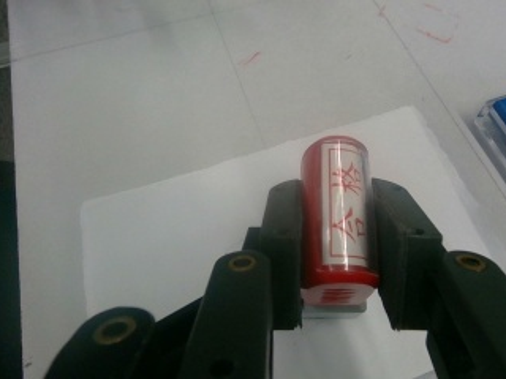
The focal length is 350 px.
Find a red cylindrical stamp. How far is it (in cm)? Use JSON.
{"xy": [340, 278], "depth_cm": 8.1}
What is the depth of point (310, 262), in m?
0.08
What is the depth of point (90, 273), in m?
0.13
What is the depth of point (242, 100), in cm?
17.0
